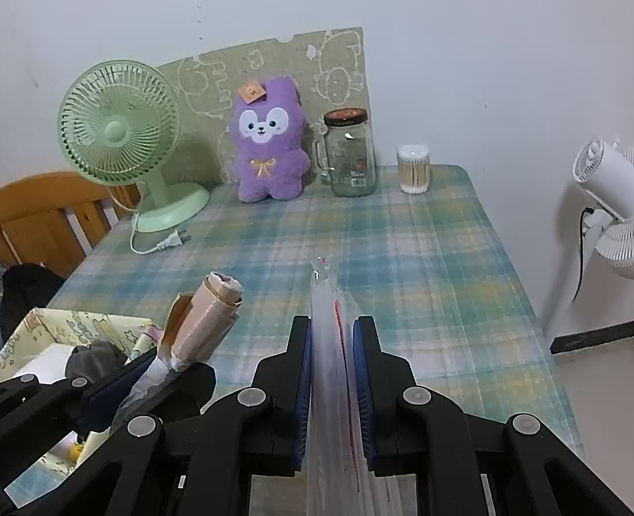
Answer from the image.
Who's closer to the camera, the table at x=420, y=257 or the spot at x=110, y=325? spot at x=110, y=325
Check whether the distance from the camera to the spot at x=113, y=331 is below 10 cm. No
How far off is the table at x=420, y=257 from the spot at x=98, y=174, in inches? 20.9
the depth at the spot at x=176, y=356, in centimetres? 13.0
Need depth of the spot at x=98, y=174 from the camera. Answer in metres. 0.513
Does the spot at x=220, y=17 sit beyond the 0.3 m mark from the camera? Yes
